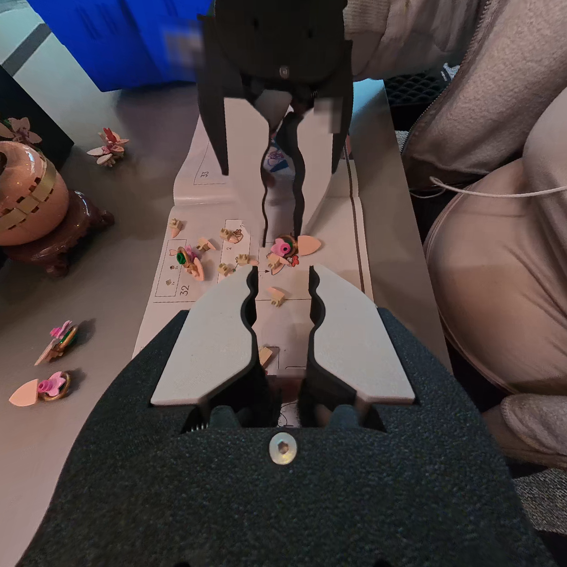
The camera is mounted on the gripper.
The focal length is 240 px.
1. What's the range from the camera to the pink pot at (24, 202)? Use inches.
6.5 inches from the camera.
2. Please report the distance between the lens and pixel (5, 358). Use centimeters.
Close to 18.4 centimeters.
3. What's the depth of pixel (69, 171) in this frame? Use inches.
I'd estimate 10.7 inches.
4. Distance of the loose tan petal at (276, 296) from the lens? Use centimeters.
The depth is 17.6 centimeters.
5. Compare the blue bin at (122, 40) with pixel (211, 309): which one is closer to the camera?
The nearer one is pixel (211, 309).
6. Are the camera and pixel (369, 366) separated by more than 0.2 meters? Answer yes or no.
No.
